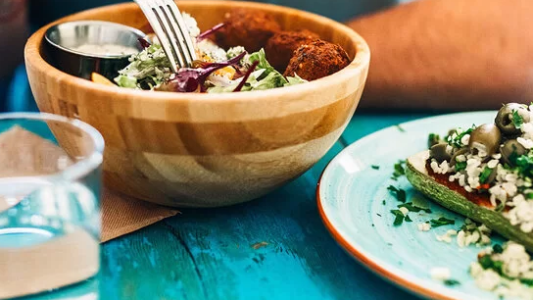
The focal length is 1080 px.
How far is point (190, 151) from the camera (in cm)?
57.2
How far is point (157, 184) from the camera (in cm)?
59.7
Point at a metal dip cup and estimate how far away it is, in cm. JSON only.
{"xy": [87, 46], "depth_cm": 70.8}
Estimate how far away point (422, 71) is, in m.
0.843
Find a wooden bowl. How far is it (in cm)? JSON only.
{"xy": [207, 123], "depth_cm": 56.2}
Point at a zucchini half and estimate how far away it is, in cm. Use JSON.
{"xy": [532, 238], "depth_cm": 56.0}
